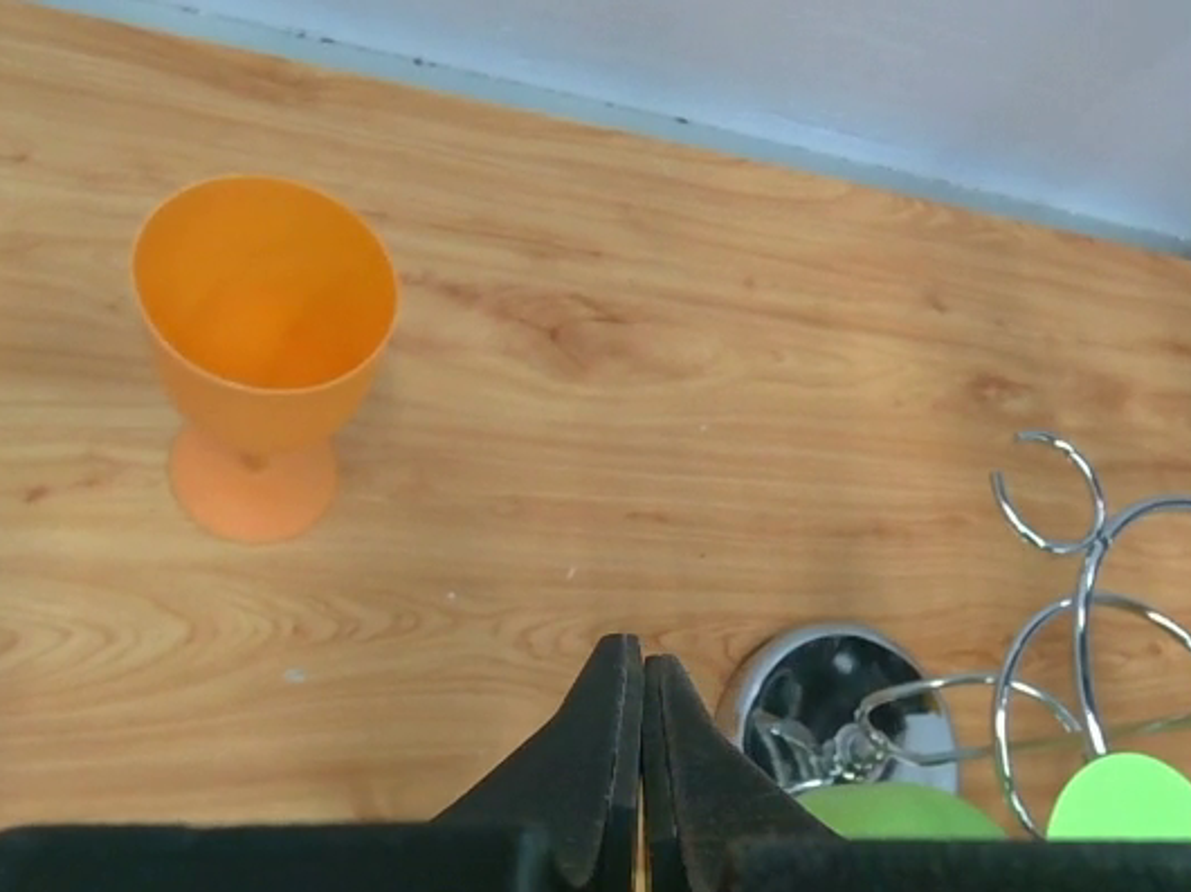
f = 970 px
> Edge to edge, how wide is the orange cup @ (259, 259)?
7.5 centimeters
